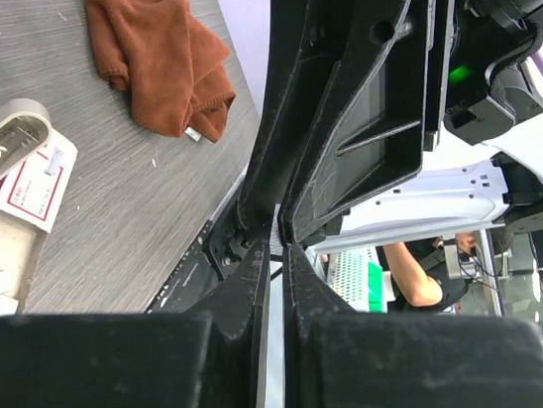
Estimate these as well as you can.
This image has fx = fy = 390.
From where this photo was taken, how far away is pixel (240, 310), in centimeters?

Looks like 8.2cm.

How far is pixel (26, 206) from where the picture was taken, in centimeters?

24.2cm, roughly.

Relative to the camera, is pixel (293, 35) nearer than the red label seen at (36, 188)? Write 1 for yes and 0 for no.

1

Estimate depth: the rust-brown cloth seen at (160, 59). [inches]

That's 14.5in.

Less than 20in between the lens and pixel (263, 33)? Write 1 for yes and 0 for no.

0

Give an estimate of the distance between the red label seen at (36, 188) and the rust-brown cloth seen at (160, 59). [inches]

It's about 7.0in.

